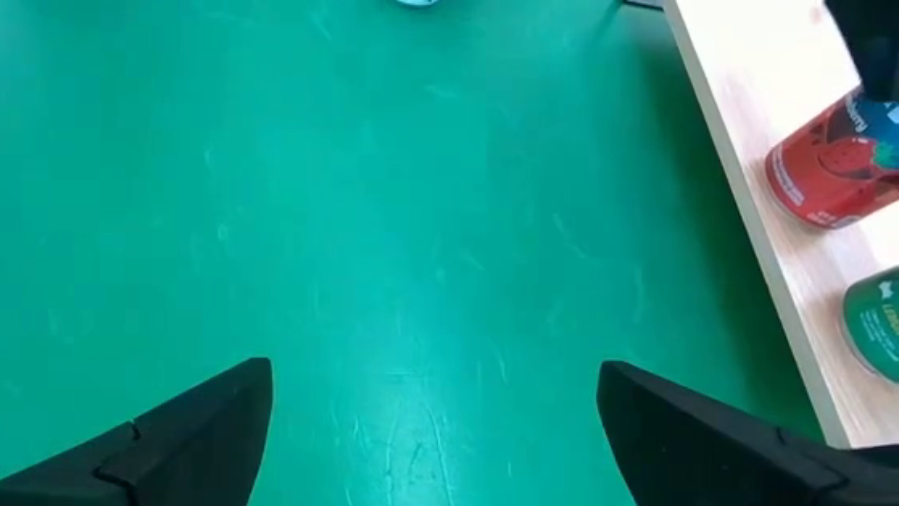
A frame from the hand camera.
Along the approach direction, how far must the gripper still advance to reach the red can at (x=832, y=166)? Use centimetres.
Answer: 20.6 cm
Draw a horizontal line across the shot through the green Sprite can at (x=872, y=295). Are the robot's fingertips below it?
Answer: yes
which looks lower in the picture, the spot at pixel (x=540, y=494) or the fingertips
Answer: the spot at pixel (x=540, y=494)
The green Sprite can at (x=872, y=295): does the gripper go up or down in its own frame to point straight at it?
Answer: down
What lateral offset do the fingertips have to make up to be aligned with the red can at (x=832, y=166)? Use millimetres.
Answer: 243 mm to the right
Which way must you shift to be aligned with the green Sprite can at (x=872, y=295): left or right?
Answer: right
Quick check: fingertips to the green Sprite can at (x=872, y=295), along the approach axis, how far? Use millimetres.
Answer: 172 mm
